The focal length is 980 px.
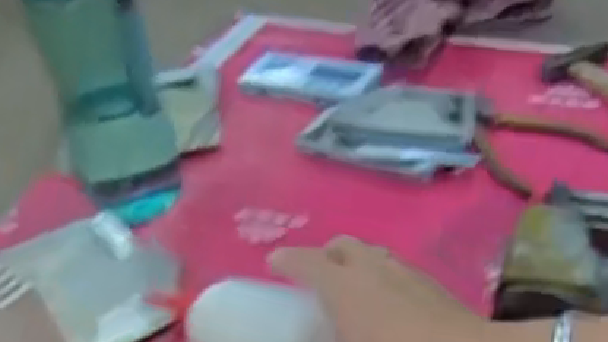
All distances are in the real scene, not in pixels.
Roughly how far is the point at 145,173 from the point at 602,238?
0.358 meters

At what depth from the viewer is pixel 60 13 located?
677 millimetres

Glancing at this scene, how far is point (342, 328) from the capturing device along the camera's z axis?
1.661ft

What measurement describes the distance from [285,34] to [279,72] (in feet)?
0.356

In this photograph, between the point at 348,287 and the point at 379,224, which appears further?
the point at 379,224

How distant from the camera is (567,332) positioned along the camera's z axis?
44.0cm

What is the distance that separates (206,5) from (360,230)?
1031 millimetres

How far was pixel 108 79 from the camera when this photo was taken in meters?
0.717

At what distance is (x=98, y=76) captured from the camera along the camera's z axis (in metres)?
0.713

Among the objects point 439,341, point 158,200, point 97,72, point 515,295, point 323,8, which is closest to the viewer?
point 439,341

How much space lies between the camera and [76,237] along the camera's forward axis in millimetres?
752

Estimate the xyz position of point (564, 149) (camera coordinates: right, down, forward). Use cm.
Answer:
(20.7, -1.7, 75.9)

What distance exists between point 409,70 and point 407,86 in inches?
1.90

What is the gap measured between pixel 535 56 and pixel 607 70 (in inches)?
3.53

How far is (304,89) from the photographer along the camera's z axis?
34.54 inches

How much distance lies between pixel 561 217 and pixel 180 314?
257 millimetres

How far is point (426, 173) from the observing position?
0.751 metres

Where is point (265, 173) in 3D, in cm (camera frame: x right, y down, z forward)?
(-3.0, 0.2, 78.7)

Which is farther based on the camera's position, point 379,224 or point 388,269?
point 379,224

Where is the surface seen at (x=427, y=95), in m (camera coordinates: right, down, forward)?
(0.108, -0.066, 0.850)

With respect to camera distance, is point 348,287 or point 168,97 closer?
point 348,287

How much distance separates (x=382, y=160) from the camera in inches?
31.00

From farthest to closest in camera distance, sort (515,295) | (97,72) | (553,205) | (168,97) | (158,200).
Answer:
(168,97) > (158,200) > (97,72) > (553,205) > (515,295)
